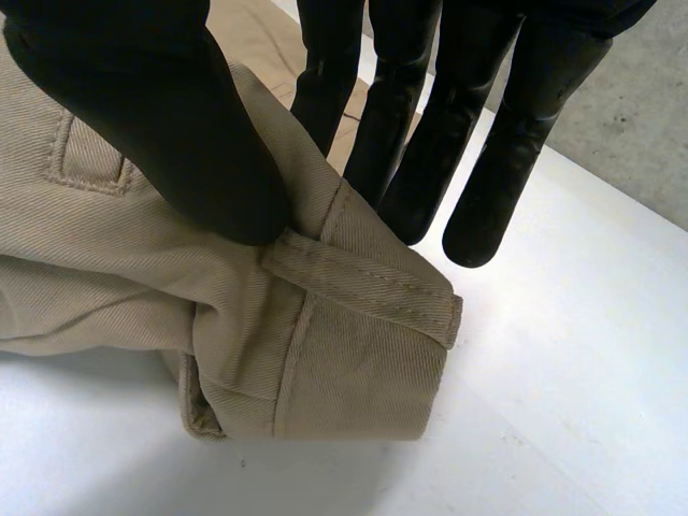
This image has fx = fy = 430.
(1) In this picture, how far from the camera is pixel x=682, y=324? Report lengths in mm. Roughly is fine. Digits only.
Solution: 319
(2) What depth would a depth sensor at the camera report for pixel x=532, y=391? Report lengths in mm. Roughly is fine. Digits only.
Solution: 202
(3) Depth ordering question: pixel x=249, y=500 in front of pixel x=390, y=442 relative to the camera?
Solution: Yes.
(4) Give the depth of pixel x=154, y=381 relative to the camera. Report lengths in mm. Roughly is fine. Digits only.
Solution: 141
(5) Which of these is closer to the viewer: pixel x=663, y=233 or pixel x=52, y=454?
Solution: pixel x=52, y=454
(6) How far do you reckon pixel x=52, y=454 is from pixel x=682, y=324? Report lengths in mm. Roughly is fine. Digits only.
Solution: 396
